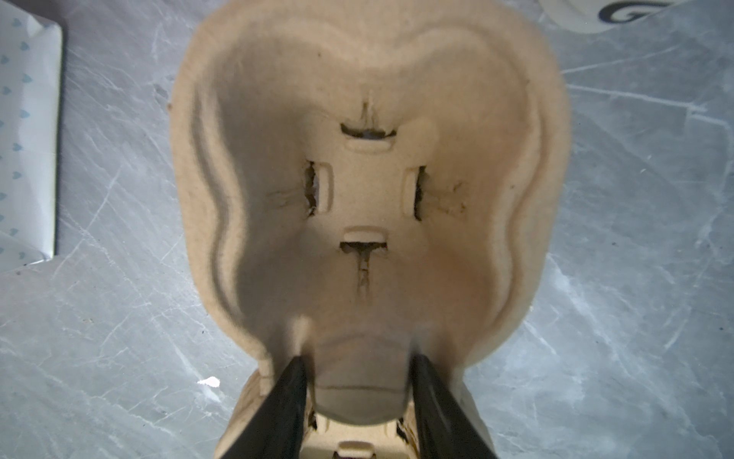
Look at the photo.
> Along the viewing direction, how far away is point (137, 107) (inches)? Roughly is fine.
5
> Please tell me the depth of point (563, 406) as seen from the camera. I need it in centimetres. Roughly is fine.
16
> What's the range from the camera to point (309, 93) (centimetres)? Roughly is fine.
8
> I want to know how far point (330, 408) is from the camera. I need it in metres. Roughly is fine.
0.09
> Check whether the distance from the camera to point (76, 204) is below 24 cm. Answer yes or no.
Yes
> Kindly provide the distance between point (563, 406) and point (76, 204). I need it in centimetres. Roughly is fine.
31
